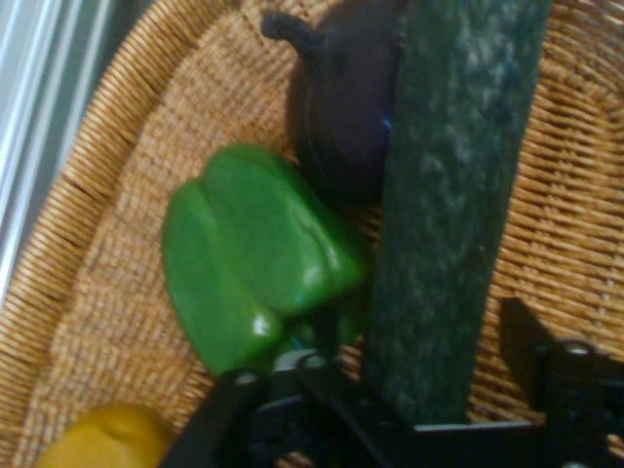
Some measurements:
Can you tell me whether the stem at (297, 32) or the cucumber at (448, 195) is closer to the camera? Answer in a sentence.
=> The nearer to the camera, of the stem at (297, 32) and the cucumber at (448, 195), is the cucumber.
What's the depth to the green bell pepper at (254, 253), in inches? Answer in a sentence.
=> The z-distance from the camera to the green bell pepper at (254, 253) is 7.6 inches.
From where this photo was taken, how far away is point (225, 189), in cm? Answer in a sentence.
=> Relative to the camera, point (225, 189) sits at a depth of 20.3 centimeters.
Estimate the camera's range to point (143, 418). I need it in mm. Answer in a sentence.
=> From where the picture was taken, point (143, 418) is about 215 millimeters away.
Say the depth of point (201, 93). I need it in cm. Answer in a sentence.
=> The range from the camera to point (201, 93) is 25.2 centimeters.
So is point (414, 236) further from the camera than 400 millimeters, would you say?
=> No
